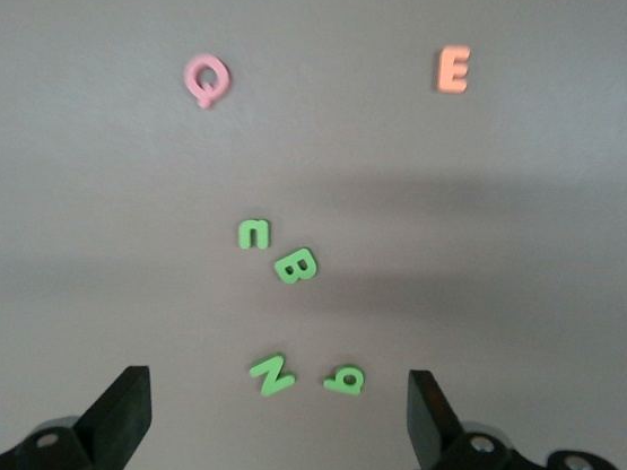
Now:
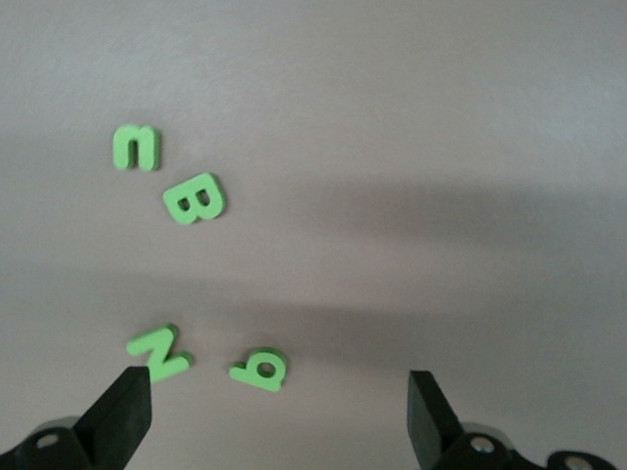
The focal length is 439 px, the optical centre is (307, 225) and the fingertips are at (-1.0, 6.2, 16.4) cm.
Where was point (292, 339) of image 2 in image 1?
[366, 356]
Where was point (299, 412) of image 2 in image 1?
[374, 409]
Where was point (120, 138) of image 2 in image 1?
[243, 228]
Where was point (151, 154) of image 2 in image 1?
[266, 238]
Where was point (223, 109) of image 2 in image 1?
[312, 201]
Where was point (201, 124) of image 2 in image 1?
[298, 214]
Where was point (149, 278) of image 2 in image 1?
[264, 322]
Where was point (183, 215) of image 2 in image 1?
[289, 277]
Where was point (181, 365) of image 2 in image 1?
[289, 381]
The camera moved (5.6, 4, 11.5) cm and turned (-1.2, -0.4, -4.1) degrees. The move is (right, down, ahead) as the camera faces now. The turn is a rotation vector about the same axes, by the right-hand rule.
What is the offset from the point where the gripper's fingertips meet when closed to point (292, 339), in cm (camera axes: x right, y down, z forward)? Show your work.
Same point in image 1: (366, 356)
Lens distortion: small
With the camera's turn undone = (366, 356) rotated by (1.2, 0.4, 4.1) degrees = (360, 350)
Disparity in x = 360 - 292 = 68 px
Pixels from centre = 360 - 307 = 53 px
Depth = (focal length · move right - pixels from centre · move ahead) / disparity = (439 · 5.6 - 53 · 11.5) / 68 = (2458.4 - 609.5) / 68 = 1848.9 / 68 = 27.2 cm
Right of the camera = (x - centre x) · depth / focal length = (292 - 307) · 27.2 / 439 = -0.9 cm
Down from the camera = (y - centre y) · depth / focal length = (339 - 225) · 27.2 / 439 = 7.1 cm
From the fingertips = (right, down, depth) - fingertips = (-0.9, 7.1, 27.2) - (-1.0, 6.2, 16.4) = (0.1, 0.9, 10.8) cm
Between the fingers? no
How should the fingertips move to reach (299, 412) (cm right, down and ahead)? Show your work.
Same point in image 1: (374, 409)
Lens distortion: small
With the camera's turn undone = (374, 409) rotated by (1.2, 0.4, 4.1) degrees = (364, 403)
Disparity in x = 364 - 299 = 65 px
Pixels from centre = 364 - 307 = 57 px
Depth = (focal length · move right - pixels from centre · move ahead) / disparity = (439 · 5.6 - 57 · 11.5) / 65 = (2458.4 - 655.5) / 65 = 1802.9 / 65 = 27.7 cm
Right of the camera = (x - centre x) · depth / focal length = (299 - 307) · 27.7 / 439 = -0.5 cm
Down from the camera = (y - centre y) · depth / focal length = (412 - 225) · 27.7 / 439 = 11.8 cm
From the fingertips = (right, down, depth) - fingertips = (-0.5, 11.8, 27.7) - (-1.0, 6.2, 16.4) = (0.5, 5.6, 11.3) cm
Between the fingers? no
